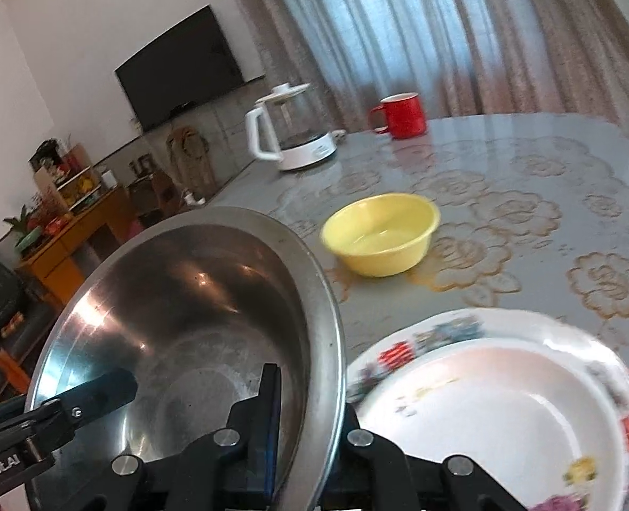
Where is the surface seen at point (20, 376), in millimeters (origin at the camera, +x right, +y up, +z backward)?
(-2080, -805, -1503)

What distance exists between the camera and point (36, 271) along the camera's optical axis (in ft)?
6.147

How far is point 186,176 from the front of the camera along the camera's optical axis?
2.346m

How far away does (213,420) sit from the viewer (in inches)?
5.33

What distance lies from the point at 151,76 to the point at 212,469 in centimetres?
261.0

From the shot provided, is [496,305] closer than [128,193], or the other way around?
[496,305]

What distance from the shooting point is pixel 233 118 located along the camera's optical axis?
6.794ft

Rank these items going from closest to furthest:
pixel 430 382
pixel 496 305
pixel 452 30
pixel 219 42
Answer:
pixel 430 382
pixel 496 305
pixel 452 30
pixel 219 42

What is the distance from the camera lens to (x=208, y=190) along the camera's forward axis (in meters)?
2.348

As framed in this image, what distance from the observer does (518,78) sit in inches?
50.18

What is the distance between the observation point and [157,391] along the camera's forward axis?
0.503 ft

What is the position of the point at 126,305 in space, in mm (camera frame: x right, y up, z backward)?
(-104, -26, -160)

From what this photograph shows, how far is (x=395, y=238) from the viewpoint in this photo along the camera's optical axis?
35.2cm

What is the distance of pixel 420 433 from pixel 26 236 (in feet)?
10.007

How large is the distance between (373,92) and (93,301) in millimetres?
1822

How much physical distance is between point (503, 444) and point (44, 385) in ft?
0.848

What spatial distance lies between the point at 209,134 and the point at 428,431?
2397 mm

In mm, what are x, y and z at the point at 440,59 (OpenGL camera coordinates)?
(681, 1049, -1424)

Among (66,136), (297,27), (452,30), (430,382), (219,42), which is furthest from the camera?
(66,136)

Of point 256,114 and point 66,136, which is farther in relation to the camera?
point 66,136

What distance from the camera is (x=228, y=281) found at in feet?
0.507

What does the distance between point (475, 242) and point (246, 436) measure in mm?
301
